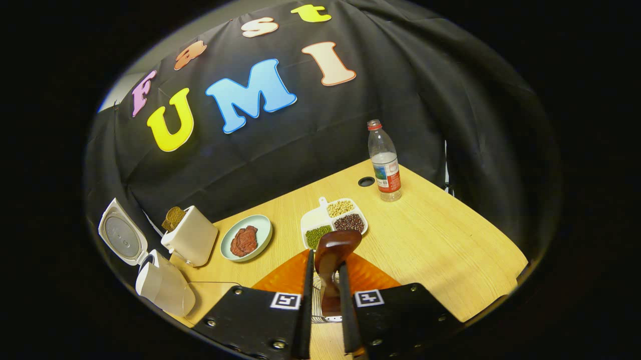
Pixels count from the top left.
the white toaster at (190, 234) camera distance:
37.2 cm
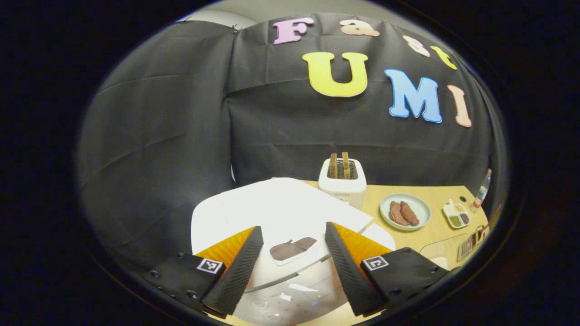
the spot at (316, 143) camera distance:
73.9 cm
